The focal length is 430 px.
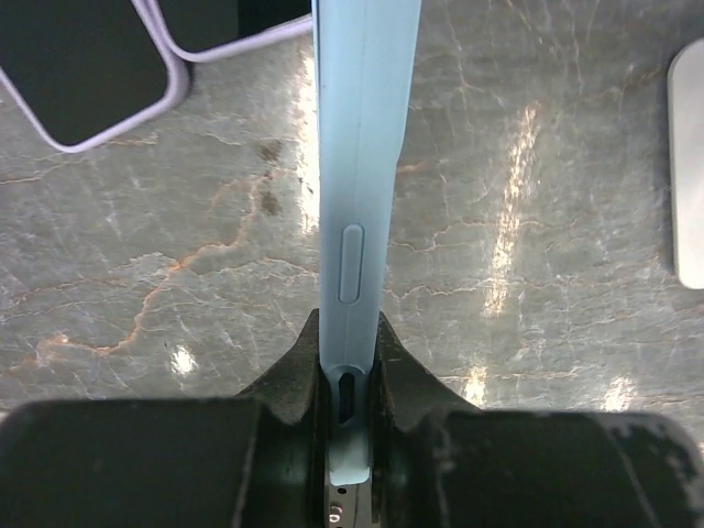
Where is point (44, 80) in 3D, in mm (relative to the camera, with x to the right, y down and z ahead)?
(-134, -79, 182)

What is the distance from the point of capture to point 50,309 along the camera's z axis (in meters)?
0.25

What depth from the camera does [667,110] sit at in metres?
0.18

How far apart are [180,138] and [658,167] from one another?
0.21m

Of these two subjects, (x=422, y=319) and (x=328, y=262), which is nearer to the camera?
(x=328, y=262)

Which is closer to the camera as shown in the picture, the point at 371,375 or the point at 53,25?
the point at 371,375

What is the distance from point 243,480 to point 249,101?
17.9 centimetres

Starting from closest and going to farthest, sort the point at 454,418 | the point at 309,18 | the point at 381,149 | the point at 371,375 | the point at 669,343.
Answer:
the point at 454,418 < the point at 381,149 < the point at 371,375 < the point at 309,18 < the point at 669,343

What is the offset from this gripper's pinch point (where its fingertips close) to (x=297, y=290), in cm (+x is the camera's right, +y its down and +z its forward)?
(-3.0, -0.5, 8.0)

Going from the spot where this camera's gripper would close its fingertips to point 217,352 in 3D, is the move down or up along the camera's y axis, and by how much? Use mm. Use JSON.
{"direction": "down", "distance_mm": 32}

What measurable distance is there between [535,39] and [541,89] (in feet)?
0.07

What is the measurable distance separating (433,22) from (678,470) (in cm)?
17.9

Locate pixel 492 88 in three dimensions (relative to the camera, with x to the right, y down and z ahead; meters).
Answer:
(0.056, -0.074, 0.179)

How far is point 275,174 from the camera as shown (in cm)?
20.3

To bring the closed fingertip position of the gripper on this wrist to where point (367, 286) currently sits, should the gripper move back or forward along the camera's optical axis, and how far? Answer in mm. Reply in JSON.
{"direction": "back", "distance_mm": 71}

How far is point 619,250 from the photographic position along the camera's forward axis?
20.5 cm

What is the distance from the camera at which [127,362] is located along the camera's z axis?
0.858 ft

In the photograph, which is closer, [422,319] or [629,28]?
[629,28]

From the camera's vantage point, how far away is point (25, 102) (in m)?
0.19

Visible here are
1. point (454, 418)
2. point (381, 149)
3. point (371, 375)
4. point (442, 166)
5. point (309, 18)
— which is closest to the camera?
point (454, 418)

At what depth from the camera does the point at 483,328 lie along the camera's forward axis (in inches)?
9.05

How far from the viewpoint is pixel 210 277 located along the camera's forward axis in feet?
0.76

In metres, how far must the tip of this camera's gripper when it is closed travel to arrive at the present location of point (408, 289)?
0.08

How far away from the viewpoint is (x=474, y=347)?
0.23m

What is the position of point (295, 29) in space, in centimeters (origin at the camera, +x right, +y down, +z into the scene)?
(-2.4, -9.2, 16.6)

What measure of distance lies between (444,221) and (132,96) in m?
0.15

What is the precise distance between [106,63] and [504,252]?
0.20m
